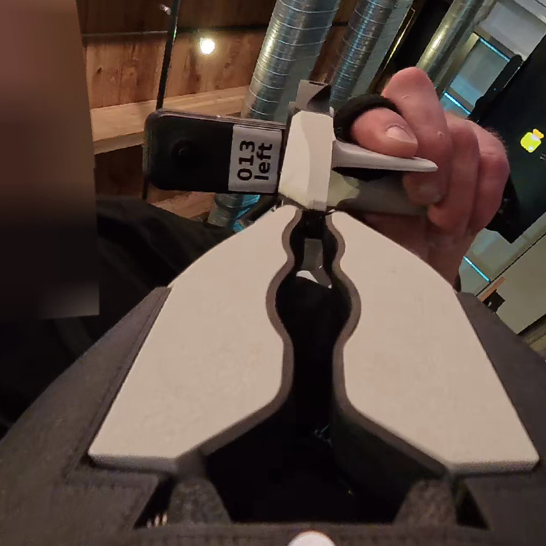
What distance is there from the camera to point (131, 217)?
436 millimetres

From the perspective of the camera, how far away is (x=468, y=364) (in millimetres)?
78

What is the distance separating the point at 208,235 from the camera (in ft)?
1.532

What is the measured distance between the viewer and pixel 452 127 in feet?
0.714

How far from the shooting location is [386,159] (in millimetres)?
169

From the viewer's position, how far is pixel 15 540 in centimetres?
6.1

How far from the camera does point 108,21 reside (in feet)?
9.407

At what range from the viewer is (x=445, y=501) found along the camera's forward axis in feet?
0.197

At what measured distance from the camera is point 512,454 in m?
0.065
